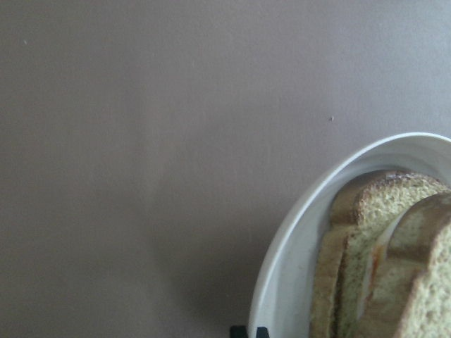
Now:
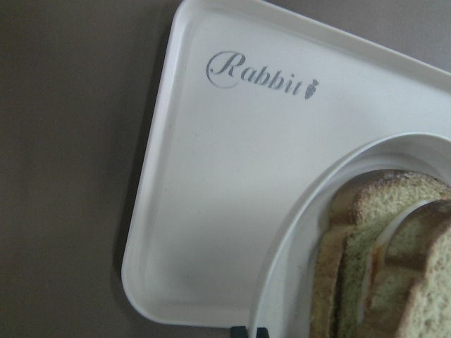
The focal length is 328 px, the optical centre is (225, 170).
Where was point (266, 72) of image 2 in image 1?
out of view
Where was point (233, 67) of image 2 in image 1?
out of view
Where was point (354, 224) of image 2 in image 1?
moved
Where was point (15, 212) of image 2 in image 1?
out of view
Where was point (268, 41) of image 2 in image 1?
out of view
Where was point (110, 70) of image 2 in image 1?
out of view
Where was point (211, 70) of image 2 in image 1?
out of view
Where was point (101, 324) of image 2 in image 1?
out of view
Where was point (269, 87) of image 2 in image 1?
out of view
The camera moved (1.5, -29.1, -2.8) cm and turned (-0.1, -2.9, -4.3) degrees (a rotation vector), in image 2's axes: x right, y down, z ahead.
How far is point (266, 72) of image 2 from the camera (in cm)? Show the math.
Match in image 1: out of view, so can't triangulate
Depth by eye ≈ 24.6 cm
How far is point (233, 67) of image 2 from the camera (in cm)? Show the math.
Match in image 1: out of view, so can't triangulate
Depth by eye ≈ 23.9 cm
